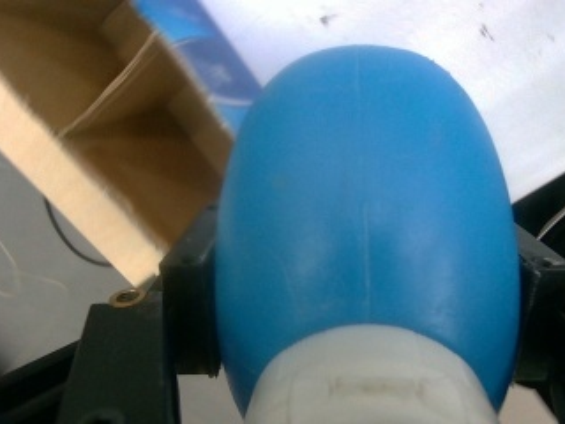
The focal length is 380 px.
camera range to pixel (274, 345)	6.7 cm
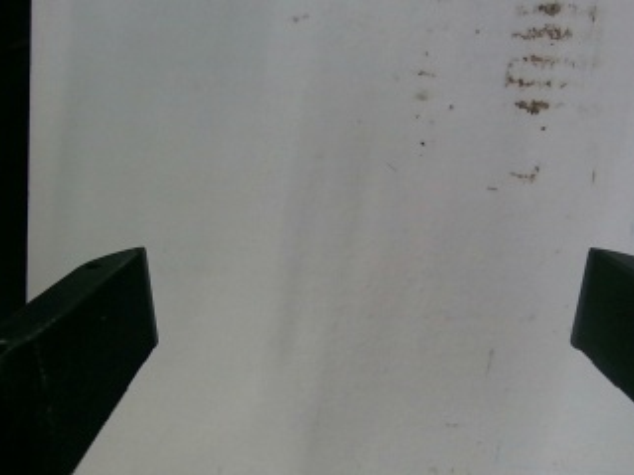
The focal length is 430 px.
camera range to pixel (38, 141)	20.5 cm
